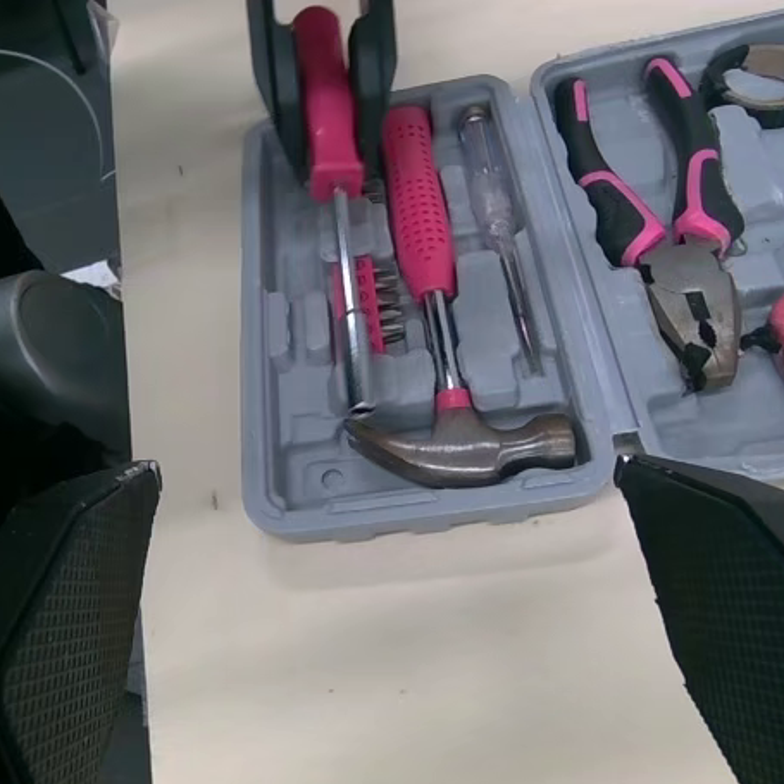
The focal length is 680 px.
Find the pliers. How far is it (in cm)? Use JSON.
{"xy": [693, 297], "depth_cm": 23.0}
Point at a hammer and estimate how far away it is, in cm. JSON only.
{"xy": [464, 455], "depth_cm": 22.9}
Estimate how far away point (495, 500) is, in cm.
21.8
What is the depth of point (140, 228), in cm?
32.7
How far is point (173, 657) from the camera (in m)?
0.228
